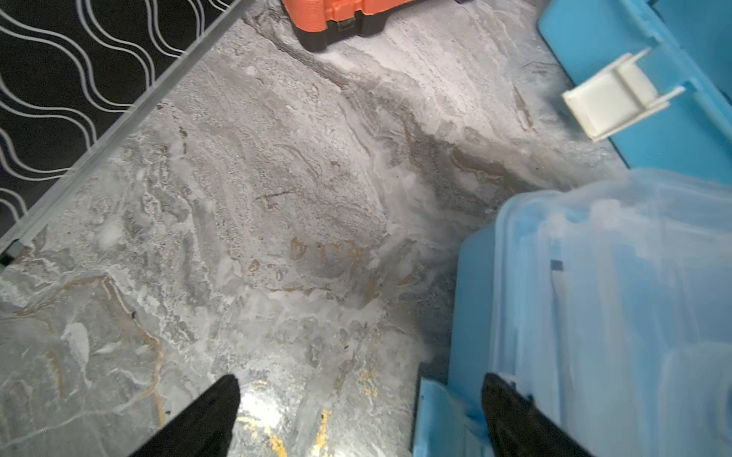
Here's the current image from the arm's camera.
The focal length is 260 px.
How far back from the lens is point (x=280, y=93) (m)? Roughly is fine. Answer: approximately 0.22 meters
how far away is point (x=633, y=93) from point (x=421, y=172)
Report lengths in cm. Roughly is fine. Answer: approximately 17 centimeters
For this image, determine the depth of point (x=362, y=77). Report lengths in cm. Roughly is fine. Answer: approximately 23 centimeters
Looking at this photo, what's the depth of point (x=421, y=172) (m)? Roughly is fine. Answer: approximately 0.22 meters
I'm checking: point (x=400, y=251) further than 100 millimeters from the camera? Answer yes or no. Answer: yes
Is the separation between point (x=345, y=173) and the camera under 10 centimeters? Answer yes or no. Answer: no
